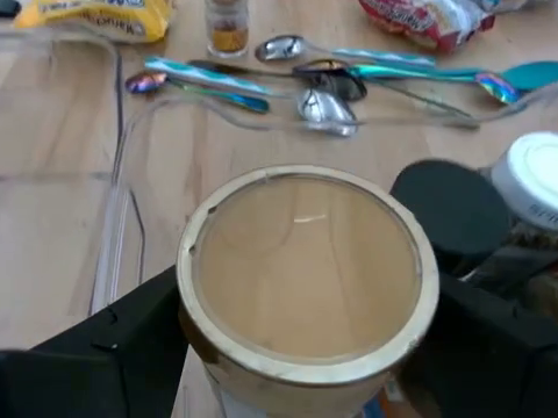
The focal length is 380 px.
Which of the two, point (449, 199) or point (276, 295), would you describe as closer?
point (276, 295)

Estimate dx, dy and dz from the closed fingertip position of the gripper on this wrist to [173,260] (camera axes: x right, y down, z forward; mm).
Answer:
(-75, 16, 139)

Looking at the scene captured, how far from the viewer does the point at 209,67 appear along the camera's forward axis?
355 millimetres

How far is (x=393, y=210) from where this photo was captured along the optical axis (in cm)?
9.8

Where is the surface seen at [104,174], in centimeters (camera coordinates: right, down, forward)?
(-13.5, -2.6, 28.2)

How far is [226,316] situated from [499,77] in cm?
38.4

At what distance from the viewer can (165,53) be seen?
1.205ft

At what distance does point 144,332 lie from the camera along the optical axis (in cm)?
6.7

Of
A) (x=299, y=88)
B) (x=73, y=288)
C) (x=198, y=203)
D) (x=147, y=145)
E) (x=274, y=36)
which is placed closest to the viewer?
(x=73, y=288)

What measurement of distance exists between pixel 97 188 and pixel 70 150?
48 millimetres

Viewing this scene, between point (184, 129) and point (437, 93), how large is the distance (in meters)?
0.240

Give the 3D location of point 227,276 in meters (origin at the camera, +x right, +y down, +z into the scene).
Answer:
(-0.013, 0.016, 0.091)

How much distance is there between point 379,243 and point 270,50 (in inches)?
12.76

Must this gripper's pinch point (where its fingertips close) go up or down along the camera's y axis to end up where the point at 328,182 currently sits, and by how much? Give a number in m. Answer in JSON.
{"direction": "up", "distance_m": 0.026}

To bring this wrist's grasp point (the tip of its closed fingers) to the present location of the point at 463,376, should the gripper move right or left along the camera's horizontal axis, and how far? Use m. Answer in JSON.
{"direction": "right", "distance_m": 0.032}

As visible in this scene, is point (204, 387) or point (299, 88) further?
point (299, 88)

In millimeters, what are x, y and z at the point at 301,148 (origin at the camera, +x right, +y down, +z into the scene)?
(18, -50, 313)

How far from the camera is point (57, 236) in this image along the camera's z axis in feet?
0.820

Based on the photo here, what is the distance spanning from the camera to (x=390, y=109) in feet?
1.141

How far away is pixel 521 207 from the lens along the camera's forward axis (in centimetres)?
15.9

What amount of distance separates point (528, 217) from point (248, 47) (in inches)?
12.28

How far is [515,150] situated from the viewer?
172mm

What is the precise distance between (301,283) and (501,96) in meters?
0.349

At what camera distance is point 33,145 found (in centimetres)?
29.2

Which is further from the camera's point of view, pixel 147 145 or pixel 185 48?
pixel 185 48

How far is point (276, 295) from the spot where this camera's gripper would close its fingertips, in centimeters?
1.8

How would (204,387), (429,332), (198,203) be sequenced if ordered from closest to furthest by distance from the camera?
(429,332) < (204,387) < (198,203)
